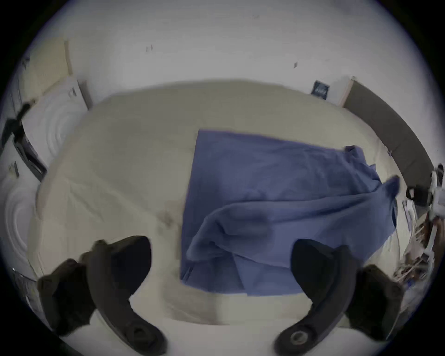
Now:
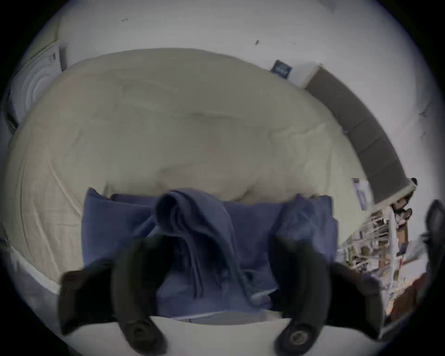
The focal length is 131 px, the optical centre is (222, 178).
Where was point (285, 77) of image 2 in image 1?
[324, 97]
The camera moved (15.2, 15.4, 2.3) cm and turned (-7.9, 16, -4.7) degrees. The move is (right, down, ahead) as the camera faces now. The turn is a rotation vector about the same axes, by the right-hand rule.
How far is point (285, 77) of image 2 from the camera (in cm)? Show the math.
Match in image 1: (324, 97)
Lens distortion: too large to triangulate
Estimated depth ≈ 85.9 cm
